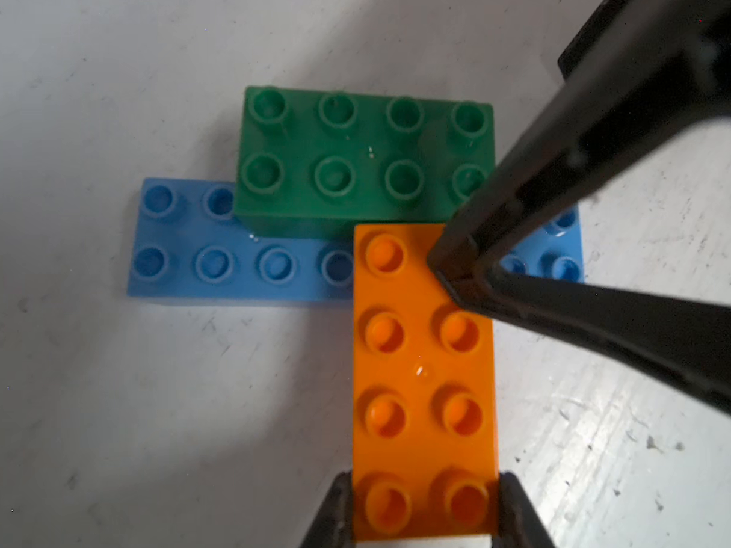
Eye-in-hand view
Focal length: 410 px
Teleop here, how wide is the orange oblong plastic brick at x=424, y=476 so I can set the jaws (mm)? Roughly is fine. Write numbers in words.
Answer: Thirty-one millimetres
